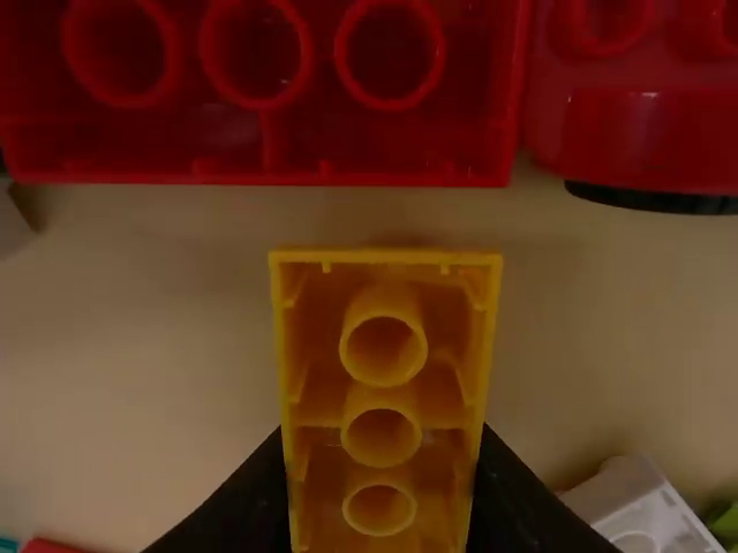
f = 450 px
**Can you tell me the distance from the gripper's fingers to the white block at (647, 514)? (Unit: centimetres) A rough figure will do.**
About 6 centimetres straight-line.

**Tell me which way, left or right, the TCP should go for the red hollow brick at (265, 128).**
Left.

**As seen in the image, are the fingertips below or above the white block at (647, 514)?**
The fingertips appear above the white block at (647, 514) in the image.

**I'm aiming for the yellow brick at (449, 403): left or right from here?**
Right, judging by the image.

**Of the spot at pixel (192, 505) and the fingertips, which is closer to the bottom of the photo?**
The spot at pixel (192, 505) is nearer the bottom of the photo than the fingertips.

